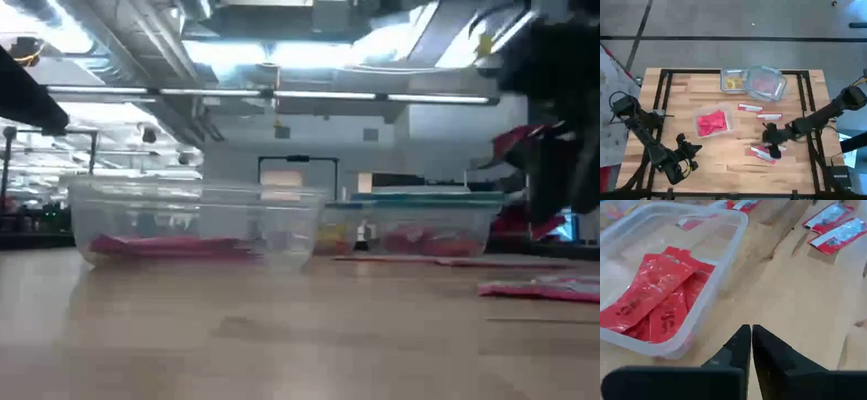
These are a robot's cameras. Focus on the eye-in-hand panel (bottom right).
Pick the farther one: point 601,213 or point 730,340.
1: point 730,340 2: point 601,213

2

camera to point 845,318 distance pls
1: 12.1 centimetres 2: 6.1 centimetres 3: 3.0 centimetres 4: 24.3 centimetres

4

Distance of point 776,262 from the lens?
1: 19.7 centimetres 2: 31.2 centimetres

2

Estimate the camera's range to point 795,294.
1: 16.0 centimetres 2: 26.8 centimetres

2

